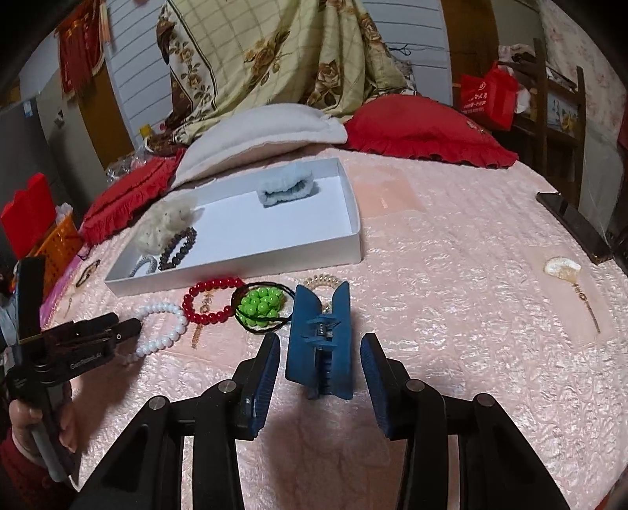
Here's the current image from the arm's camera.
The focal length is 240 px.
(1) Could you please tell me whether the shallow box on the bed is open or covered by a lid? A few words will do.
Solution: Open, with no lid on
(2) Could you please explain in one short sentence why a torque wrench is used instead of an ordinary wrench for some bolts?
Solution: A torque wrench lets you tighten a bolt to a specific torque, so it is neither too loose nor overtightened.
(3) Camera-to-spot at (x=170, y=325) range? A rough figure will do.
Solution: 208 mm or so.
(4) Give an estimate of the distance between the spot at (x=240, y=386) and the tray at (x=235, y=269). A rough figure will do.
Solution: Somewhere around 157 mm.
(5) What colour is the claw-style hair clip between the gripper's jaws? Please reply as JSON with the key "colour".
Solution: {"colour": "blue"}
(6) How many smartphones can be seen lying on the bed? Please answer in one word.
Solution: One
